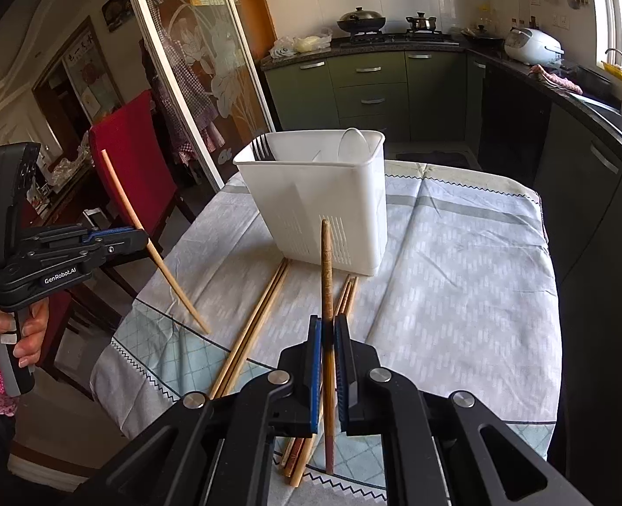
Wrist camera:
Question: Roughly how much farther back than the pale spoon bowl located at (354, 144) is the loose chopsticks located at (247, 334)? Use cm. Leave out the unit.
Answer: 10.5

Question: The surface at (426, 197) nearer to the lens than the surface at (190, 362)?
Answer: no

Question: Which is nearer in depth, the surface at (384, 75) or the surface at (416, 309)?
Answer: surface at (416, 309)

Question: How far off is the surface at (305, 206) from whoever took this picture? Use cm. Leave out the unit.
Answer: 26.0

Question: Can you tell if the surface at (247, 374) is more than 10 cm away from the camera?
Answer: yes

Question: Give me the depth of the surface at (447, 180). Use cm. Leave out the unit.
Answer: 39.6

